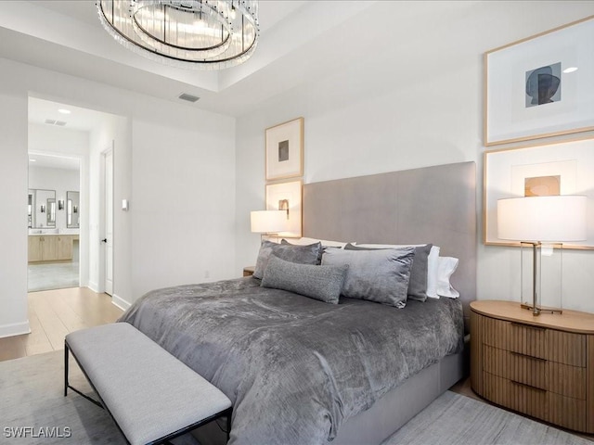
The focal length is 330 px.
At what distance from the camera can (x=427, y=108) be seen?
2.90m

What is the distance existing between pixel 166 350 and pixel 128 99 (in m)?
3.52

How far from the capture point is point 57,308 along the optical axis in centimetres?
446

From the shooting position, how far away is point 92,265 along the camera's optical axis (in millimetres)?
5879

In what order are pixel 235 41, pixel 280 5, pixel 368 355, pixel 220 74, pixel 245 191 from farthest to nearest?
pixel 245 191
pixel 220 74
pixel 280 5
pixel 235 41
pixel 368 355

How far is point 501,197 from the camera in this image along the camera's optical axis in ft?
7.98

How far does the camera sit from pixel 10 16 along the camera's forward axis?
2840mm

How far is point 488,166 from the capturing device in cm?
251

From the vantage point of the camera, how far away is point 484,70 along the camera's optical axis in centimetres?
254

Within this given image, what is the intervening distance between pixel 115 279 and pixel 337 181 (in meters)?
3.58

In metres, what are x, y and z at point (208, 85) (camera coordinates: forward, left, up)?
(4.11, 1.10, 1.71)

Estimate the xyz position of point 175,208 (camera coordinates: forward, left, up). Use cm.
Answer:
(458, 168, 20)

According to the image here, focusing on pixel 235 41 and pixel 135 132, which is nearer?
pixel 235 41

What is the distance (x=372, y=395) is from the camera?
1.56m

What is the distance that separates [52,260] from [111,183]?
6.00 meters

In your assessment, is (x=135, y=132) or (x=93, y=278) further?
(x=93, y=278)

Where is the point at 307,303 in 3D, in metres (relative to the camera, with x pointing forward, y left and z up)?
(2.24, -0.07, -0.55)

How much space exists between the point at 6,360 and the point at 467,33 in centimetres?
468

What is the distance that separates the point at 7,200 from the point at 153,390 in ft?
10.7

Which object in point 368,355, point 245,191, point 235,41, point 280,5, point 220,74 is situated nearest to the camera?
point 368,355

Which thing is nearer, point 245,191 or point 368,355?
point 368,355

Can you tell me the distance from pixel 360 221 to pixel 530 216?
1503mm

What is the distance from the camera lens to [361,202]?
327 cm
